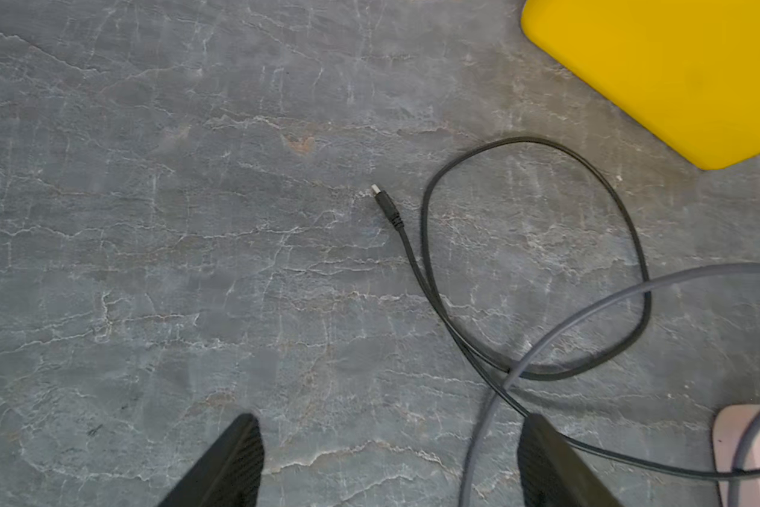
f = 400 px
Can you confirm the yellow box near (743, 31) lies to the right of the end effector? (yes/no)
Yes
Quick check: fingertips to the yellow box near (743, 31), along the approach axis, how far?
0.197 m in the pointing direction.
